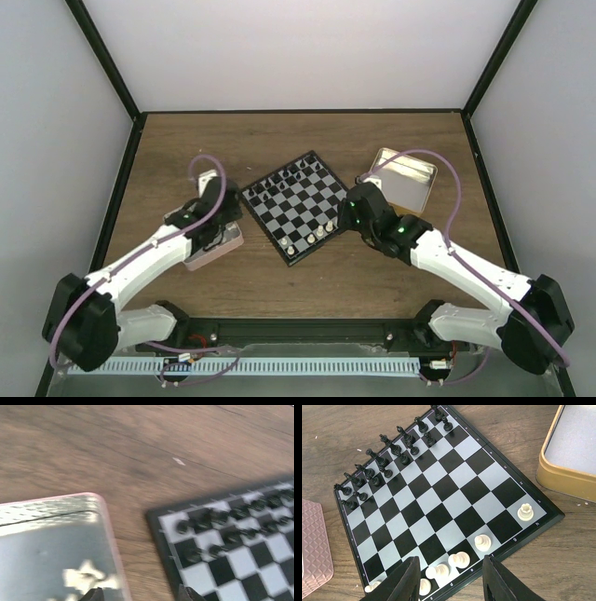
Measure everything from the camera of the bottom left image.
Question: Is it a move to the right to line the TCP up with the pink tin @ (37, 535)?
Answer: No.

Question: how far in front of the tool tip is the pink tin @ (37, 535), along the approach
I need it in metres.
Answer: 0.112

